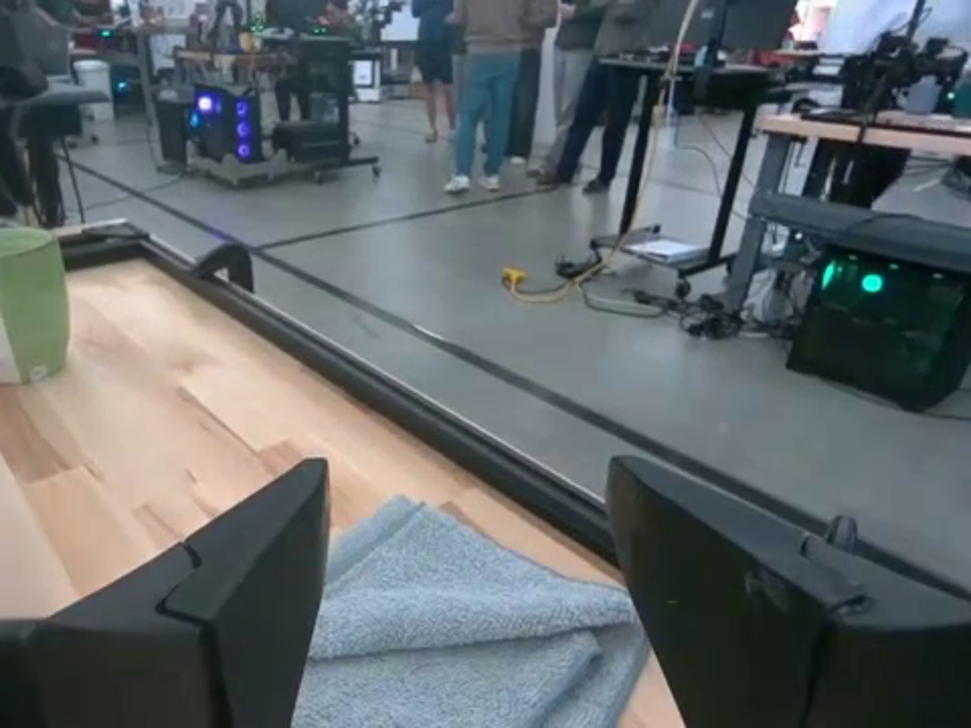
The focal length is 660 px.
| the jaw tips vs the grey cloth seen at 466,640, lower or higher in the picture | higher |
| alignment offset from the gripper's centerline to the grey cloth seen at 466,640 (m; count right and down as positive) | [0.02, 0.16] |
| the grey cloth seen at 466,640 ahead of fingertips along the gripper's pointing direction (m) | 0.13 |
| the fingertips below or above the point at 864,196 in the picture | below |
